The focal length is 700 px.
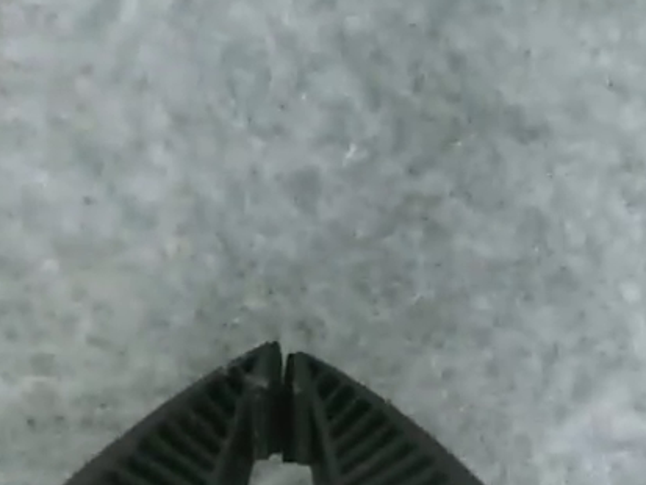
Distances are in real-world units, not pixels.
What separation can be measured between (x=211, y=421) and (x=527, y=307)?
0.069 metres

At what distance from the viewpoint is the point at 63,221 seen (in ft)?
0.407

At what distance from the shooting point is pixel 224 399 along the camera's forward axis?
0.113m

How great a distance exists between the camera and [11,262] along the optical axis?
0.401ft

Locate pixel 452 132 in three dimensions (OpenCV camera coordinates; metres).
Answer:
(0.026, -0.022, 0.140)

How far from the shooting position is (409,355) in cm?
13.7

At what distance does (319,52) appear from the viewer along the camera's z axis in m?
0.134

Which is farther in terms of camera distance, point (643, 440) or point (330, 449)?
point (643, 440)

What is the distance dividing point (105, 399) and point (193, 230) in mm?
33

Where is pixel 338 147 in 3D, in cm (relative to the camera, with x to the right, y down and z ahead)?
(0.3, -1.8, 13.5)

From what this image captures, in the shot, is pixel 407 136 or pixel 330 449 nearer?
pixel 330 449

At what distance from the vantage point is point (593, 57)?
0.480 feet

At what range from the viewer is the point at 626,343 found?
5.80 inches

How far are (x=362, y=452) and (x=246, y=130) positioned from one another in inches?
2.45

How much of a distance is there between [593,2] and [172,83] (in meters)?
0.087

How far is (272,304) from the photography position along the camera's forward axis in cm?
13.2

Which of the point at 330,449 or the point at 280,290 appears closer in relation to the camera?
the point at 330,449
